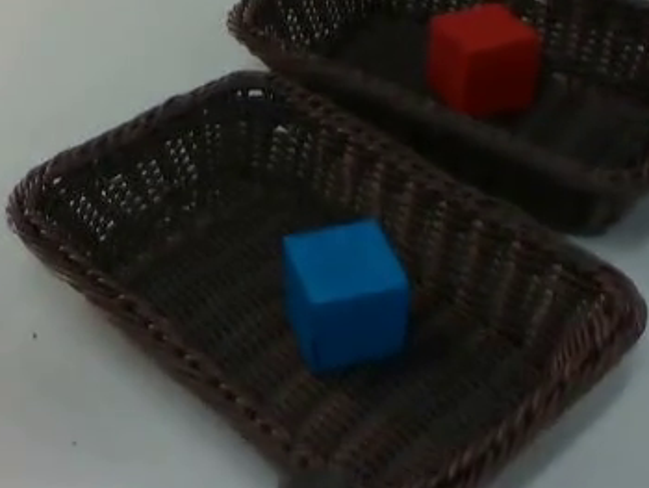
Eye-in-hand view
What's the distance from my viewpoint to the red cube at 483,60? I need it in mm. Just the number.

681

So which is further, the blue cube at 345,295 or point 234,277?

point 234,277

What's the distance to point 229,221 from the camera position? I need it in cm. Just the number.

64.2

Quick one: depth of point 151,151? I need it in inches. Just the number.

24.9

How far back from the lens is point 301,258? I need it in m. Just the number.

0.544

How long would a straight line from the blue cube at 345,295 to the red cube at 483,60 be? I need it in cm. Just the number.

22.2

